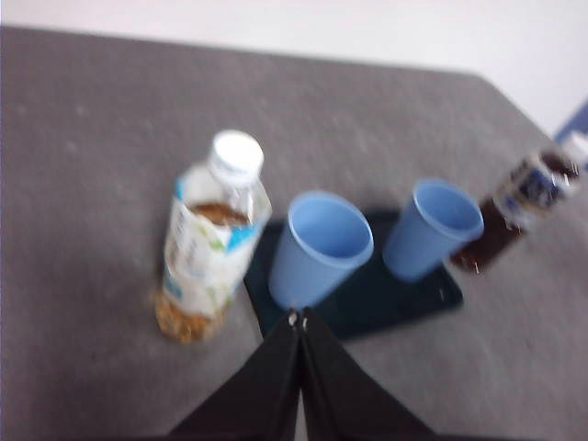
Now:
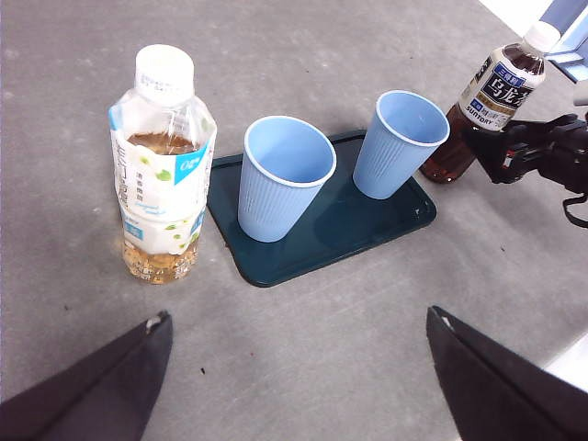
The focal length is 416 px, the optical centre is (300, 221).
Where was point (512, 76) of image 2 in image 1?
[548, 183]
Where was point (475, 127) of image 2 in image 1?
[508, 223]
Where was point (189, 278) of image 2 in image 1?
[215, 340]
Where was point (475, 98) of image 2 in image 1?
[510, 198]
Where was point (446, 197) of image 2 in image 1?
[475, 287]
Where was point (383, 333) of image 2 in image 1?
hidden
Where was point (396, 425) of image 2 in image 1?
out of view
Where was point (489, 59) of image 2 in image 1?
[524, 162]
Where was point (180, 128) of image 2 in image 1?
[240, 205]
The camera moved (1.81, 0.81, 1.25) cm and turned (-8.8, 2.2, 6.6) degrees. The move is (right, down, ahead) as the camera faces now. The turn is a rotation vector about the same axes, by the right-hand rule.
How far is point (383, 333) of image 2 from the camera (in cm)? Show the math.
Same point in image 1: hidden, so can't triangulate
Estimated depth ≈ 41.1 cm
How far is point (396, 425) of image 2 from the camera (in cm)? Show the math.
Same point in image 1: out of view, so can't triangulate
Estimated depth ≈ 36.3 cm
